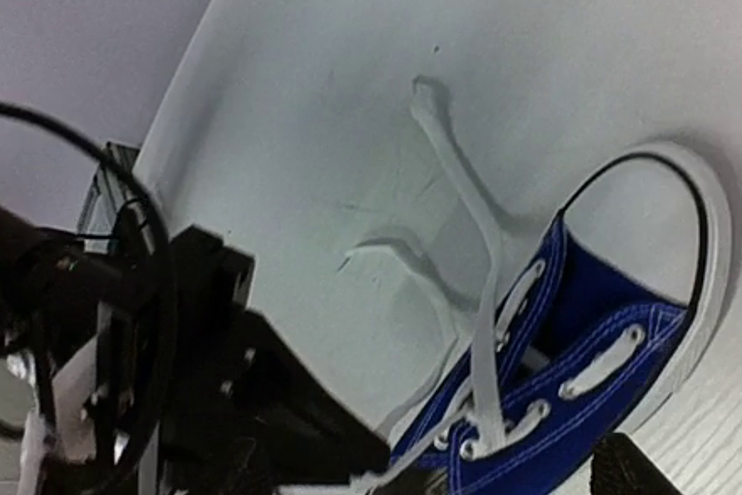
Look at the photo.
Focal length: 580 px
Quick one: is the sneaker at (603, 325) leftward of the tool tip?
no
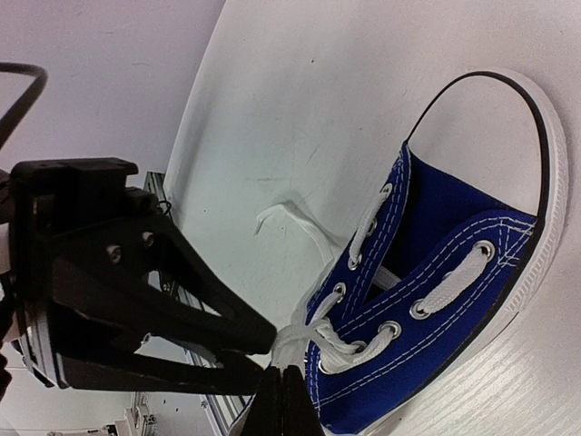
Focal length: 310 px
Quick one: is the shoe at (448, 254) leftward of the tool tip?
no
